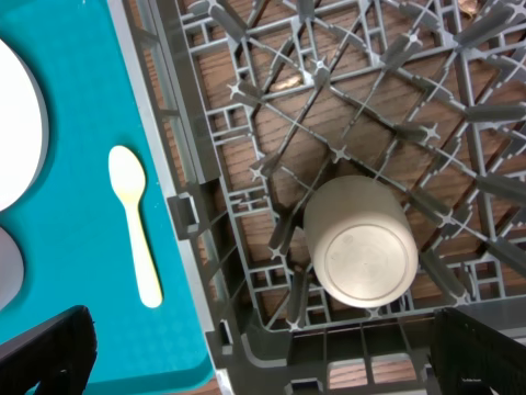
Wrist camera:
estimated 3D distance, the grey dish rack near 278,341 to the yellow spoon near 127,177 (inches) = 7.9
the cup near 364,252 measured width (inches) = 2.2
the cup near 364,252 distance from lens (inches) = 7.6
